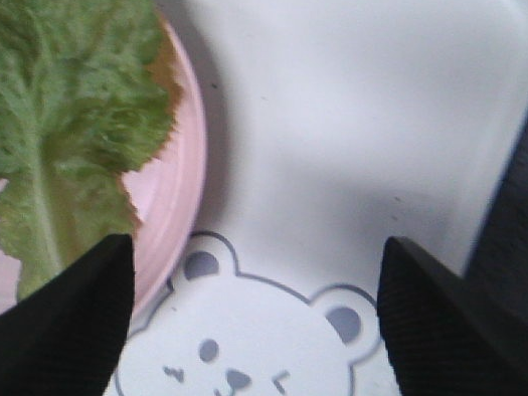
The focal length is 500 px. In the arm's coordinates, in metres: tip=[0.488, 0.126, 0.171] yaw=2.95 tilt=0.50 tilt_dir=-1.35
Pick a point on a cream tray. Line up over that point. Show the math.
Cream tray: at (371, 73)
Going straight down, the gripper lands at: (304, 236)
Gap right in the image ~ 0.028 m
Gap up in the image ~ 0.074 m
Image right, in the arm's axes = (cos(yaw), sin(yaw)) = (cos(2.95), sin(2.95)) = (-0.982, 0.190)
Image up, in the arm's axes = (-sin(yaw), cos(yaw)) = (-0.190, -0.982)
Move = gap right * image right + gap up * image up = 0.028 * (-0.982, 0.190) + 0.074 * (-0.190, -0.982) = (-0.042, -0.067) m
Target = tip + move = (0.488, 0.126) + (-0.042, -0.067) = (0.446, 0.059) m
Distance to move = sqrt((-0.042)**2 + (-0.067)**2) = 0.079 m
Lined up before moving (within 0.02 m)? 0.079 >= 0.02, so no
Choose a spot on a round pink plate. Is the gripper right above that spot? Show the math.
Round pink plate: at (175, 175)
Going straight down, the gripper lands at: (304, 236)
Gap right in the image ~ -0.063 m
Gap up in the image ~ 0.026 m
Image right, in the arm's axes = (cos(yaw), sin(yaw)) = (cos(2.95), sin(2.95)) = (-0.982, 0.190)
Image up, in the arm's axes = (-sin(yaw), cos(yaw)) = (-0.190, -0.982)
Move = gap right * image right + gap up * image up = -0.063 * (-0.982, 0.190) + 0.026 * (-0.190, -0.982) = (0.057, -0.038) m
Target = tip + move = (0.488, 0.126) + (0.057, -0.038) = (0.545, 0.088) m
Distance to move = sqrt(0.057**2 + (-0.038)**2) = 0.069 m
Lined up (within 0.02 m)? 0.069 >= 0.02, so no
